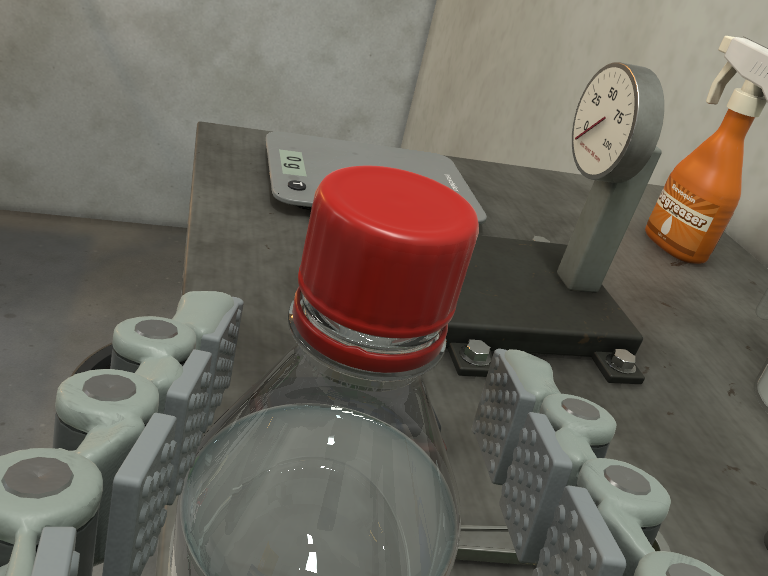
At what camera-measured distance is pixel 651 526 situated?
112 mm

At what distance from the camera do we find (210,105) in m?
2.138

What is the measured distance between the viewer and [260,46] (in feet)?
6.782

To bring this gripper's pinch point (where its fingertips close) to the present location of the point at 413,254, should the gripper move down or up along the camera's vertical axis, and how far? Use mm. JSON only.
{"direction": "up", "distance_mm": 30}

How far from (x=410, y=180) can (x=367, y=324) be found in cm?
3.4

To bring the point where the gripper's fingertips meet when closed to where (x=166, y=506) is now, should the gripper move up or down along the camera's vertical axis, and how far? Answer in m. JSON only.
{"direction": "down", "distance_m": 0.089}

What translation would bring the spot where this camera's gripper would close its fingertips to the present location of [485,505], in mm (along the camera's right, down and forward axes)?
(64, 104, 262)

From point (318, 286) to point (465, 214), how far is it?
3.3 centimetres

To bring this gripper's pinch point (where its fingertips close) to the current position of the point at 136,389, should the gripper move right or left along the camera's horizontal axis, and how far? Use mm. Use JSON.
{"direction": "left", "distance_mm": 34}

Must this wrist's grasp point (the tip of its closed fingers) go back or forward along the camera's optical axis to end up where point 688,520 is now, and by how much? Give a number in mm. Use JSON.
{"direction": "forward", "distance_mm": 288}

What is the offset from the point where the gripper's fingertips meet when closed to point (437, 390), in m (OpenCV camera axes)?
(0.042, 0.048, 0.341)

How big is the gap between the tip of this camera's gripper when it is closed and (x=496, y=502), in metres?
0.294

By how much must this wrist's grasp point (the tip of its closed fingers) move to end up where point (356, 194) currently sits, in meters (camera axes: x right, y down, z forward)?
(-0.001, -0.042, -0.011)

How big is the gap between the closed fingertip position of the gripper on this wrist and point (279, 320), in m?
0.377

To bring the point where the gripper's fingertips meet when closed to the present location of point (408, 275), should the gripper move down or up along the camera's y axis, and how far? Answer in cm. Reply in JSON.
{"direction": "up", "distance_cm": 2.6}

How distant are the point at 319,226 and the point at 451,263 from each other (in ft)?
0.086

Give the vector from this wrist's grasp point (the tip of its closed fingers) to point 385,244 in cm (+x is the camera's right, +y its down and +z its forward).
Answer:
(0.5, -3.2, -2.1)

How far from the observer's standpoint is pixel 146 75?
2.054 metres

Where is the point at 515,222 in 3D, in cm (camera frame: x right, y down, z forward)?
(14.3, -7.1, 75.9)

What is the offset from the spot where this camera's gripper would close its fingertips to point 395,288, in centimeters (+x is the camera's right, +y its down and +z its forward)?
(0.7, -2.4, -1.7)
